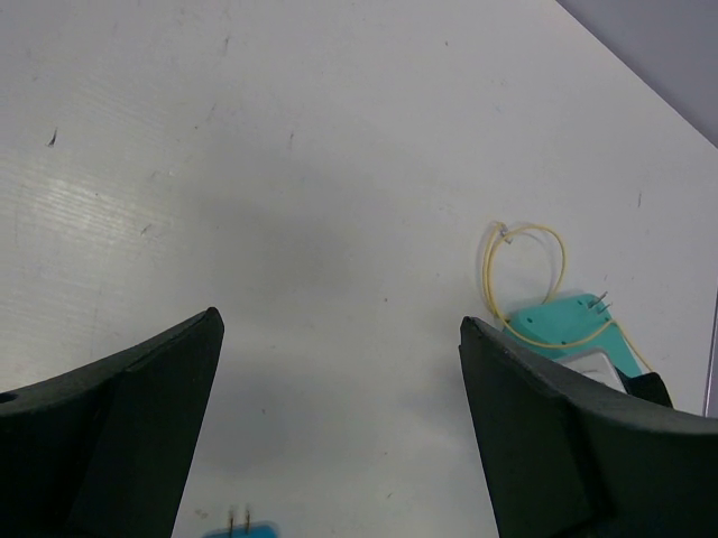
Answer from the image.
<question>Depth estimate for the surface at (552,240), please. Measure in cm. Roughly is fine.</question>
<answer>About 51 cm.</answer>
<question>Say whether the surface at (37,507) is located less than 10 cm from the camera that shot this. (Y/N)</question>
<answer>Y.</answer>
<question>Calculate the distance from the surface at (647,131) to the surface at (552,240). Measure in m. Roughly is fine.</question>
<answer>Just about 0.26 m.</answer>
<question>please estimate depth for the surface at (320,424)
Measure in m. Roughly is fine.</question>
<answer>Roughly 0.37 m from the viewpoint.</answer>
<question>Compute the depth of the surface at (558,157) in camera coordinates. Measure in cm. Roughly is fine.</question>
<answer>It's 52 cm away.</answer>
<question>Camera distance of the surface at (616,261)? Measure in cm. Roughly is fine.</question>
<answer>57 cm, roughly.</answer>
